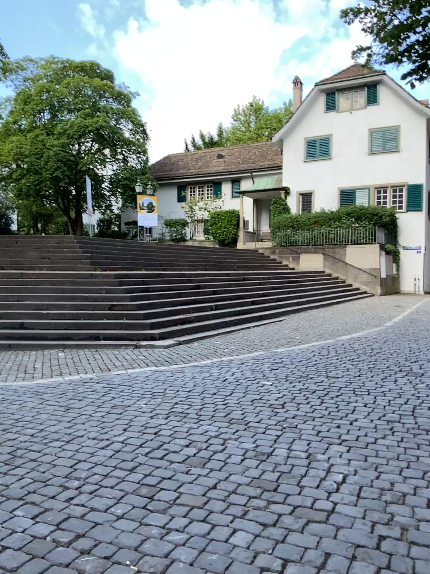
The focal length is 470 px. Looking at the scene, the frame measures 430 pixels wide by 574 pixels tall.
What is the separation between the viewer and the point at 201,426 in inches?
166

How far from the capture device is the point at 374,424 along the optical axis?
13.5 feet

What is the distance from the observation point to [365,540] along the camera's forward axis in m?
2.43

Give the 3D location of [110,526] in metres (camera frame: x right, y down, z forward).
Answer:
(-0.58, 1.31, 2.59)

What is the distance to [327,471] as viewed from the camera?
10.6 ft

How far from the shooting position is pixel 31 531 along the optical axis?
2547mm

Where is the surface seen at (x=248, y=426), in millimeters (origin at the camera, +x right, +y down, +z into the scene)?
(289, 1242, 4195)

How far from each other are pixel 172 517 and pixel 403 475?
1546mm

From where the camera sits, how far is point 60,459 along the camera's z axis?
3.49m

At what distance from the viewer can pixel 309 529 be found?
254 cm

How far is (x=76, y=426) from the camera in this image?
423 centimetres

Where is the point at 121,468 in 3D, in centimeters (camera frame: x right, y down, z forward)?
(-66, 128, 331)

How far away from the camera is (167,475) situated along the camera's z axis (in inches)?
126

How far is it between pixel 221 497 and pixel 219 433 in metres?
1.14
